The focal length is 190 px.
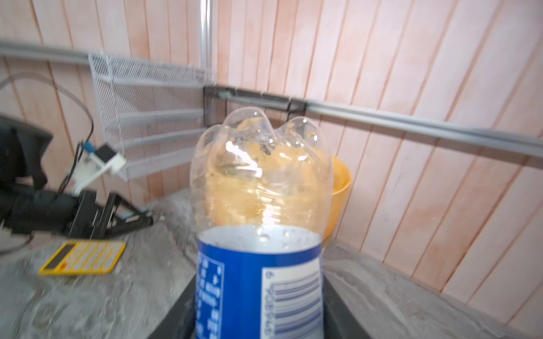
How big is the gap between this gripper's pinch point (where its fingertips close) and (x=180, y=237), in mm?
534

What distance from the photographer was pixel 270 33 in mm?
614

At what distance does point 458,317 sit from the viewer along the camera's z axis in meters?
0.436

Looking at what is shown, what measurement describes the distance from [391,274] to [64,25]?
40.19 inches

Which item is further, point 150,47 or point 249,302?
point 150,47

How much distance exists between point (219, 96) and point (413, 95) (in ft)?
1.720

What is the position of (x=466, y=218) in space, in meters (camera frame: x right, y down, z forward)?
(0.498, 0.117, 0.452)

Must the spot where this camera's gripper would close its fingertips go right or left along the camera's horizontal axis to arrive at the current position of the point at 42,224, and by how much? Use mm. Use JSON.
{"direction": "left", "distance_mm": 283}

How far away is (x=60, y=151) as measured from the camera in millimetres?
508

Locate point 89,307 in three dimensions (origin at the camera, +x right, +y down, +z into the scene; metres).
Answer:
(-0.333, 0.263, 0.376)

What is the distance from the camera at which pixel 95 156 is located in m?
0.309

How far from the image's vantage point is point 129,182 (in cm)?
68.8

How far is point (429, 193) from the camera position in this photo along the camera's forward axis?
483 millimetres

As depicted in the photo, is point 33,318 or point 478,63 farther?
point 478,63

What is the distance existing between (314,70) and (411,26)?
9.05 inches

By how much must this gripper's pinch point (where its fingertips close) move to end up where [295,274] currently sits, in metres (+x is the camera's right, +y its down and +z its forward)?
(0.013, -0.019, -0.035)

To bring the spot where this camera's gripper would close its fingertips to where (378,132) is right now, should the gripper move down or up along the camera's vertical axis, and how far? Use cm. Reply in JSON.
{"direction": "up", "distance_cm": 13.8}

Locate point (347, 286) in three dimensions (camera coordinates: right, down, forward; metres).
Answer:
(0.222, 0.280, 0.470)

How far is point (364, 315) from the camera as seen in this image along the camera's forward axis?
0.415 m

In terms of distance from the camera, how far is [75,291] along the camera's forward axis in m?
0.398

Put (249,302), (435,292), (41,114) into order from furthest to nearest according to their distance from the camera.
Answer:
(435,292), (41,114), (249,302)

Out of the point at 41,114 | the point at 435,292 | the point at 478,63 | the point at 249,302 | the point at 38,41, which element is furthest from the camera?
the point at 435,292

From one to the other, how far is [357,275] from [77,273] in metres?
0.681

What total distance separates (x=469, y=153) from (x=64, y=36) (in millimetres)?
975

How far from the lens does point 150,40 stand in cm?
60.1

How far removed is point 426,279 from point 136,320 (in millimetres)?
717

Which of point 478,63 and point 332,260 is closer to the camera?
point 478,63
